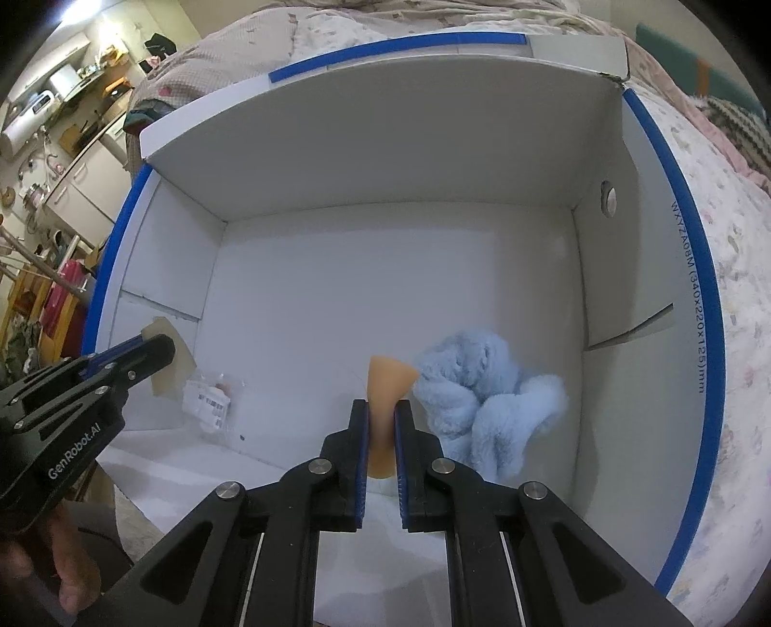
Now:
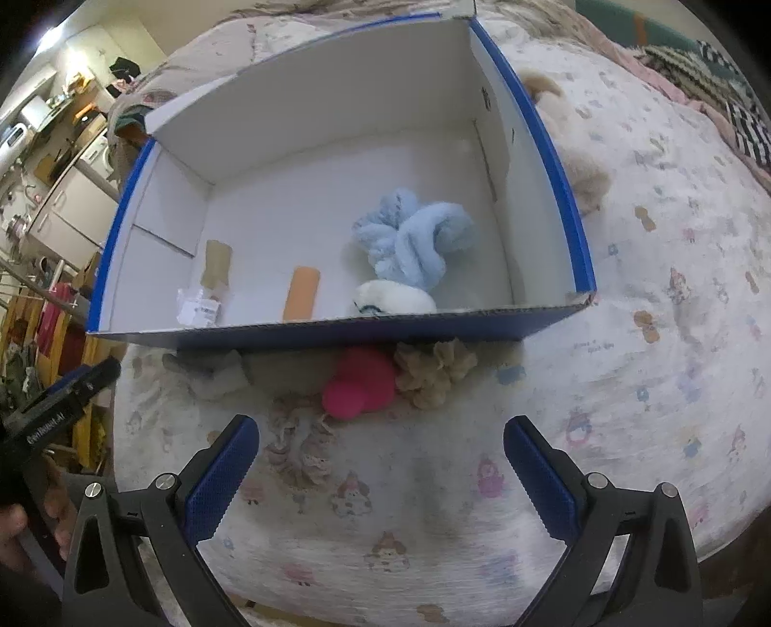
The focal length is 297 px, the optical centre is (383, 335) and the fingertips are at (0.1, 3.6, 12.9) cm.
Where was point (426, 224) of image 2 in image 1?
[523, 429]
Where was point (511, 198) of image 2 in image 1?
[616, 373]
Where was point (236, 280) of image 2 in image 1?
[251, 372]
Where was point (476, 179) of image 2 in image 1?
[569, 306]
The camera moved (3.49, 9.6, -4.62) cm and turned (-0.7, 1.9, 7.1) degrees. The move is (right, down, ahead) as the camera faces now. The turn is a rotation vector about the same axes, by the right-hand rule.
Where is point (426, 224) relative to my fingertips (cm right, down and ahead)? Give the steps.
In image 1: (523, 429)
Lens distortion: noticeable, but triangulation still works here
Corrected for the turn = (523, 429) rotated by (0.7, -1.9, -7.1) degrees = (521, 407)
Shift in y = 407 − 224 = 183 px
Pixels from centre = 407 − 335 = 72 px
Depth = (focal length × move down − pixels from centre × move ahead) ÷ shift = (297 × 9.6 − 72 × (-4.62)) ÷ 183 = (2851.2 − (-332.64)) ÷ 183 = 3183.84 ÷ 183 = 17.4 cm
Right of the camera ≈ 2.7 cm
Down from the camera ≈ -6.9 cm
Offset = (right, down, depth) − fingertips = (2.7, -6.9, 17.4) − (0.1, 3.6, 12.9) = (2.6, -10.5, 4.5) cm
Is that point where the fingertips would close? no
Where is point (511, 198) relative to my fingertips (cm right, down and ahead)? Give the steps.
In image 1: (616, 373)
Lens distortion: too large to triangulate
Estimated depth ≈ 16.9 cm
Right of the camera ≈ 8.5 cm
Down from the camera ≈ -9.0 cm
Offset = (right, down, depth) − fingertips = (8.5, -9.0, 16.9) − (0.1, 3.6, 12.9) = (8.4, -12.6, 4.0) cm
Is that point where the fingertips would close? no
